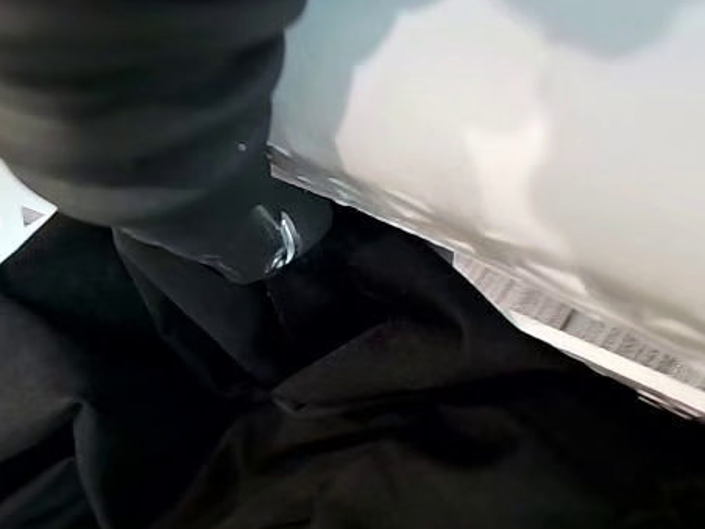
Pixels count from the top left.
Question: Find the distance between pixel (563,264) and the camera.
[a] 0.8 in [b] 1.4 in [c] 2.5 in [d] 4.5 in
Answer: [c]

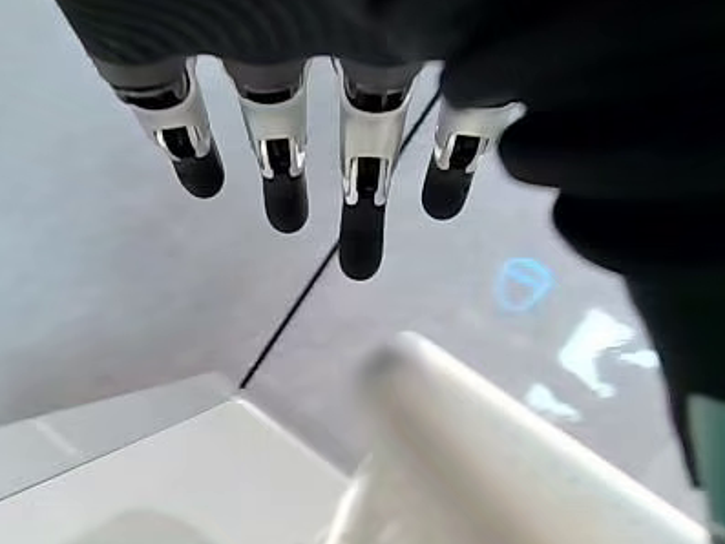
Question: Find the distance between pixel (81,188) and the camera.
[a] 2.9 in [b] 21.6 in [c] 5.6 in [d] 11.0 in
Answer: [b]

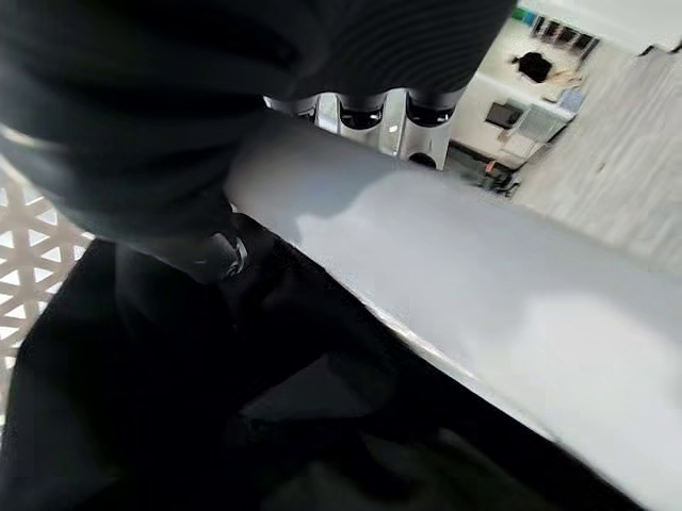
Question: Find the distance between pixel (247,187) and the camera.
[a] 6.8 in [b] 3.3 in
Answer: [b]

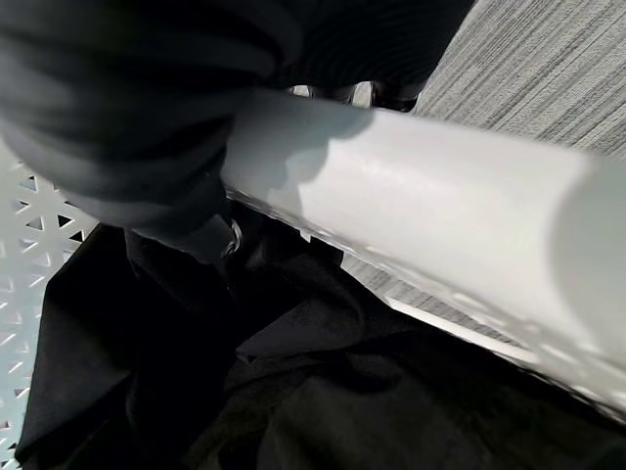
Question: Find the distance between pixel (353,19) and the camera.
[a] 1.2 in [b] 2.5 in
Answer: [b]

